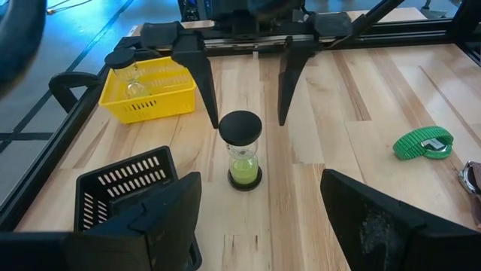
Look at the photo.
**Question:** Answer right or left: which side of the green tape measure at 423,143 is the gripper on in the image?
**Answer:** Left.

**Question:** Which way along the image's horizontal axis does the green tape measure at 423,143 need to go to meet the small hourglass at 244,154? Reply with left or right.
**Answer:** Left.

